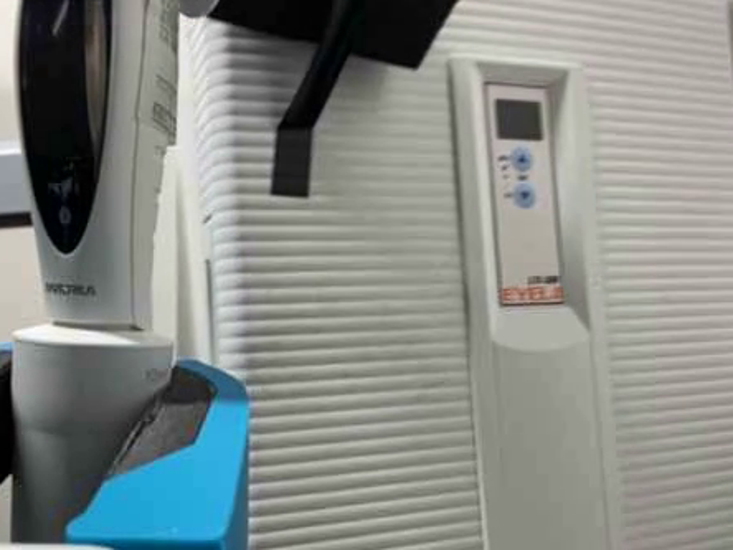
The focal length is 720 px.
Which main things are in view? A white pipette-like device with a dark screen, a bright blue part with a dark pad, a white ribbed surface, a control panel and a black angled piece are in view.
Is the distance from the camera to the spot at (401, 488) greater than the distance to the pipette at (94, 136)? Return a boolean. true
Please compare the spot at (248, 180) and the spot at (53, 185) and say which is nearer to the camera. spot at (53, 185)
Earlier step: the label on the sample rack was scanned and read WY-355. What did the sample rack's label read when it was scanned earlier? WY-355
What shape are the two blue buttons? The two blue buttons are round.
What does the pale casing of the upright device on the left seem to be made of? It seems to be made of plastic.
